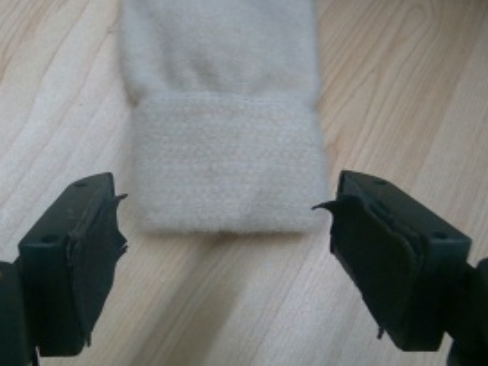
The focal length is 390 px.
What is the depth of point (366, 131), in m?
0.177
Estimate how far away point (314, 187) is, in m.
0.155
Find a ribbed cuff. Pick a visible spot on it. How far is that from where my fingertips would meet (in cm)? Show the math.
Where the fingertips would meet: pixel (218, 191), depth: about 10.8 cm
Ribbed cuff: pixel (225, 164), depth: about 14.2 cm
Forward = object depth - fingertip depth = 14.2 - 10.8 = 3.4 cm
Right of the fingertips: about 0.4 cm
Down from the fingertips: about -1.1 cm
Distance = sqrt(forward^2 + right^2 + down^2) = sqrt(3.4^2 + 0.4^2 + (-1.1)^2) = 3.6 cm
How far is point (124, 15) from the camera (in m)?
0.180
